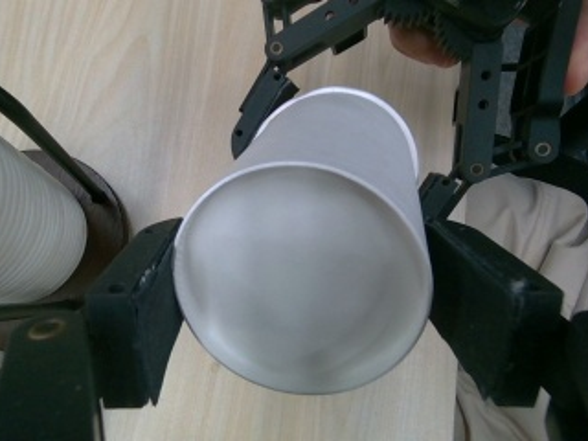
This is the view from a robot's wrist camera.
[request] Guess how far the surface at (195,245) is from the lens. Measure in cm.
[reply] 8.4 cm from the camera.
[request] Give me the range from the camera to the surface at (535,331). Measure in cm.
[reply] 7.1 cm.
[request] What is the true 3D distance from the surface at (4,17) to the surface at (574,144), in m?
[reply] Roughly 0.586 m in a straight line.
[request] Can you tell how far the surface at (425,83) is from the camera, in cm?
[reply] Close to 30.2 cm.
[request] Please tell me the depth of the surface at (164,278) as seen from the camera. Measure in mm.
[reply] The camera is 80 mm from the surface at (164,278).
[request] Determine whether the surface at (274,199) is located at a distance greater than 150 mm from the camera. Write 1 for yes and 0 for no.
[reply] 0
